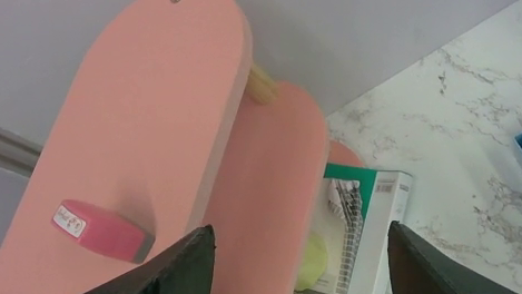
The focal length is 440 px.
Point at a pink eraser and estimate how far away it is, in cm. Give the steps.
Pixel: (104, 232)
Opposite edges: (57, 209), (146, 253)
Apparent size = sqrt((146 - 57)**2 + (253 - 209)**2) = 99 px
Actual size ~ 6.0 cm
Distance = focal length * actual size / apparent size = 440 * 6.0 / 99 = 26.7 cm
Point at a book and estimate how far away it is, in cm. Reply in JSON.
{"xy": [344, 276], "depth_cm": 55.3}
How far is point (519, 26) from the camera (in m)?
0.628
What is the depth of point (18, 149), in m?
0.505
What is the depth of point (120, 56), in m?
0.378
